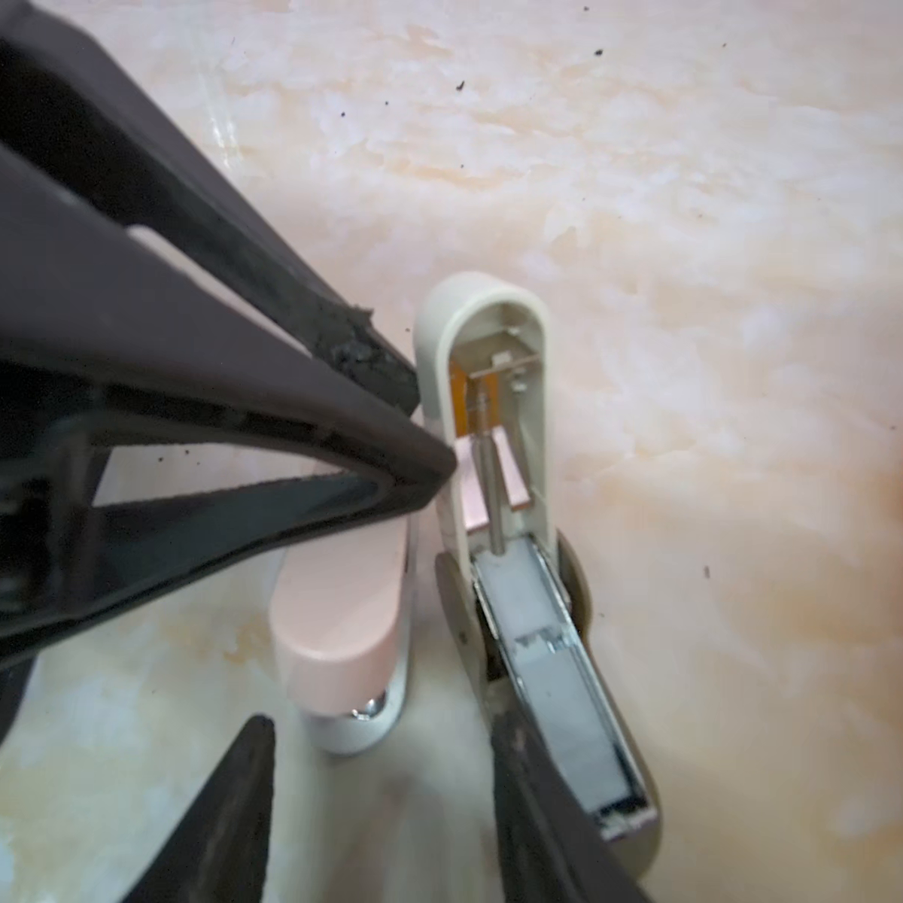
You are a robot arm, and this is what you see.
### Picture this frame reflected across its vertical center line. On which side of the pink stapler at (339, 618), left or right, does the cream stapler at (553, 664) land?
Left

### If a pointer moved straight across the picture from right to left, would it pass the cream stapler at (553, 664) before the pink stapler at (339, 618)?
Yes

